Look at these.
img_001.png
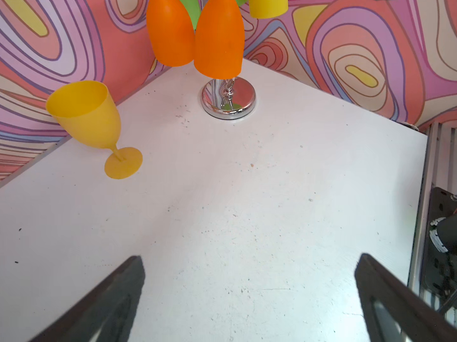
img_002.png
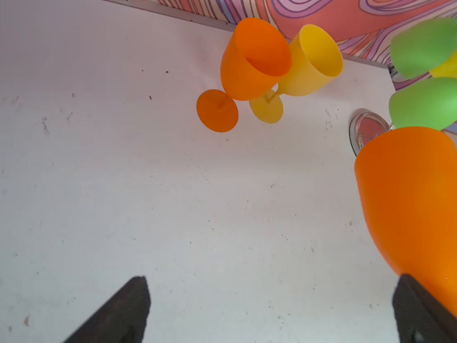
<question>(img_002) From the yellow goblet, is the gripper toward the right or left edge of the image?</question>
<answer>left</answer>
